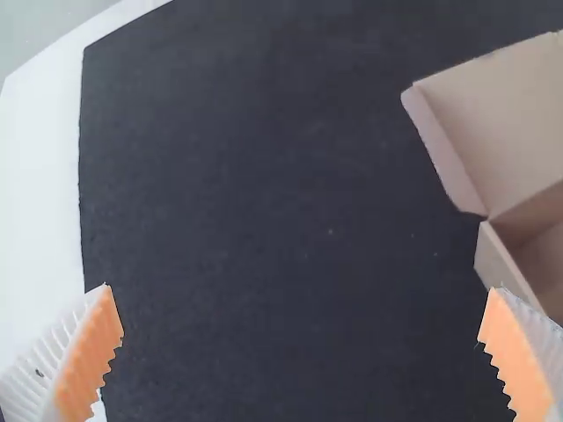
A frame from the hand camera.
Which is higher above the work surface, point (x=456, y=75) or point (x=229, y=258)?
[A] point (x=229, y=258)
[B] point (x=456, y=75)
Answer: [B] point (x=456, y=75)
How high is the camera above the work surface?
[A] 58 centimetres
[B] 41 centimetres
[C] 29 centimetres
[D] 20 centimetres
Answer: [B] 41 centimetres
